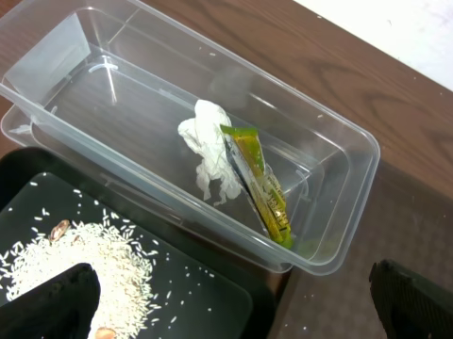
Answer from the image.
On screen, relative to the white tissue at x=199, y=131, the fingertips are lower.
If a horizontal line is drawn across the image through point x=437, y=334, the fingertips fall above it.
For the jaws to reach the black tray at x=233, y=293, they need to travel 0 inches right, 7 inches down and 6 inches forward.
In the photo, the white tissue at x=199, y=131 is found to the left of the gripper.
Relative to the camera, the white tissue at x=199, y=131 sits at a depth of 12 inches.
